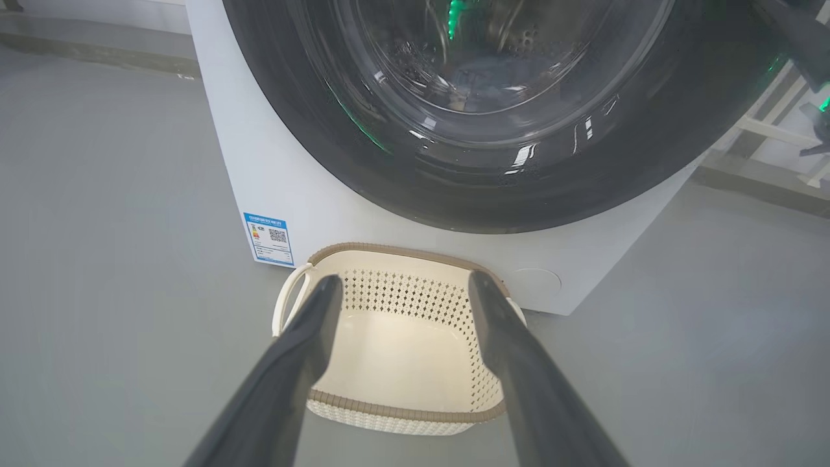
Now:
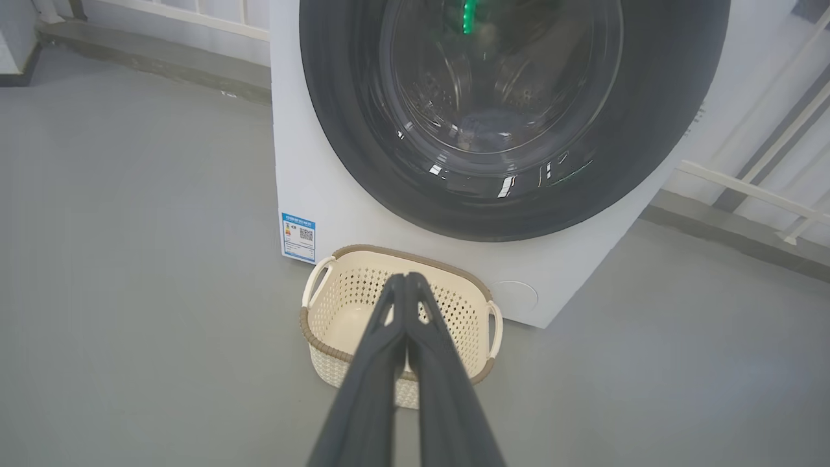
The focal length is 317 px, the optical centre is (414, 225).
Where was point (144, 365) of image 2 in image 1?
[98, 417]
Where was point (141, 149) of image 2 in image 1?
[87, 151]
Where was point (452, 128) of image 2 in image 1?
[441, 83]
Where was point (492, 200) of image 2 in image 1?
[506, 179]
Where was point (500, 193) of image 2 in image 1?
[513, 168]
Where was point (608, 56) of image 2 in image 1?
out of view
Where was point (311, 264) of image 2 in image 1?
[289, 269]
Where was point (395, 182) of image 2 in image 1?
[374, 164]
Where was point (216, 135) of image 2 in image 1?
[172, 126]
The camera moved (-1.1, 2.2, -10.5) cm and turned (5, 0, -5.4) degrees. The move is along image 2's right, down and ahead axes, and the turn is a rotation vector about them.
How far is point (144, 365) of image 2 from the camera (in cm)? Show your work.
Match in image 1: (98, 417)
Lens distortion: too large to triangulate
Depth ≈ 44.2 cm
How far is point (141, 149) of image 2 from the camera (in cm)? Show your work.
Match in image 1: (87, 151)
Lens distortion: too large to triangulate
Depth ≈ 78.5 cm
